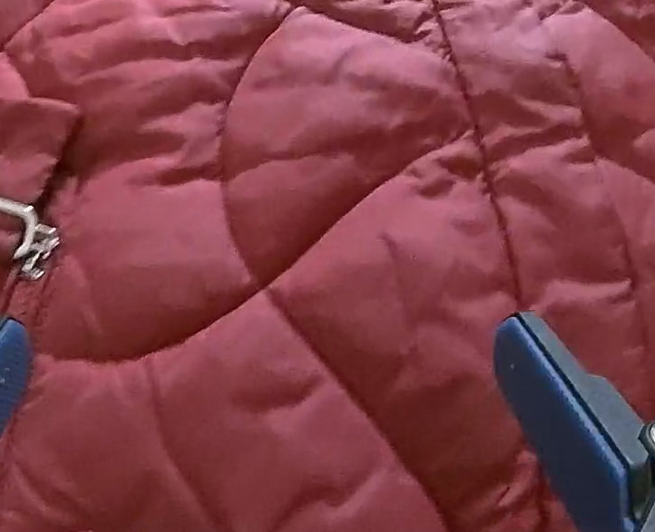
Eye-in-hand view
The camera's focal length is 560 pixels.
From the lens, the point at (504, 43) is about 7.4 in away.
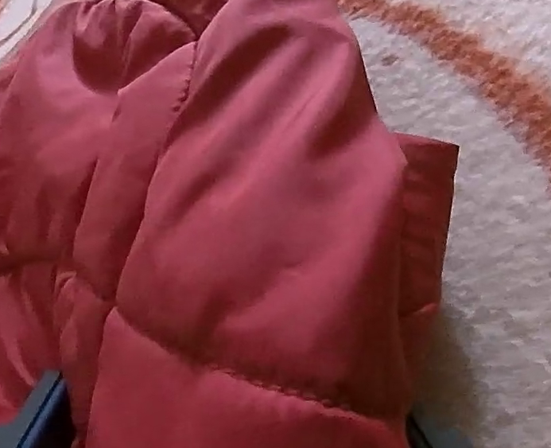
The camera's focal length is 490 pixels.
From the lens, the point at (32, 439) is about 3.1 in away.
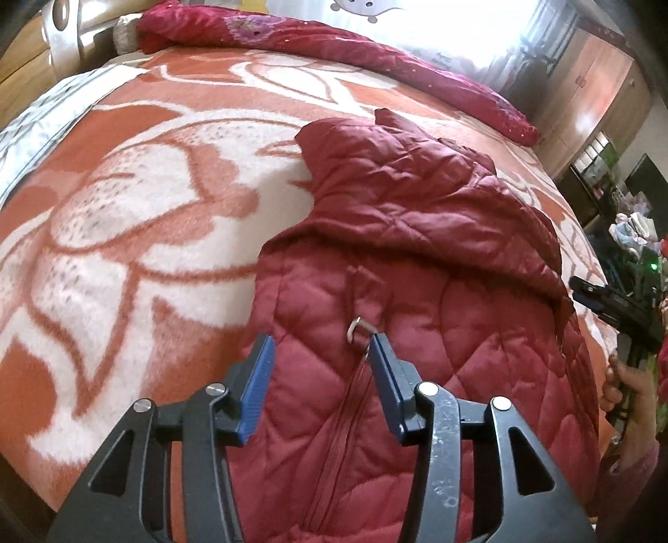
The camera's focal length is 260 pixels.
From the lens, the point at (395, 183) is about 8.8 in away.
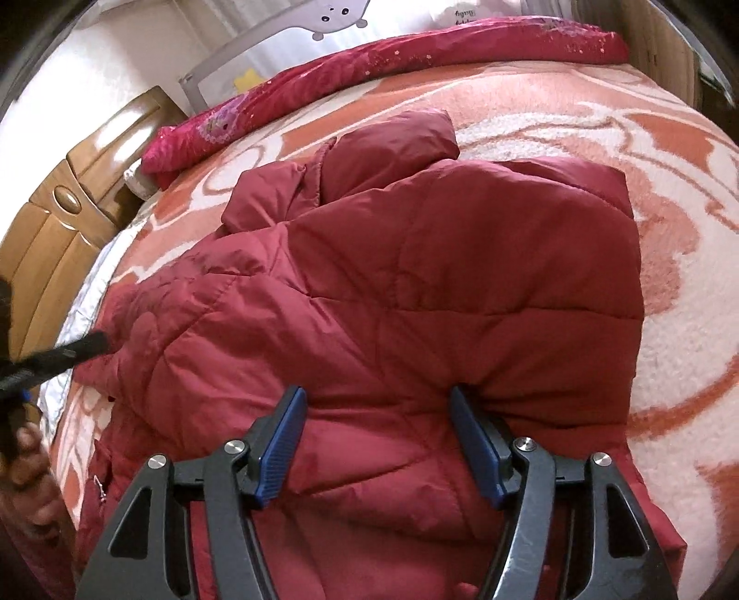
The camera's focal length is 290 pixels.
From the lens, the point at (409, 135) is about 7.7 in away.
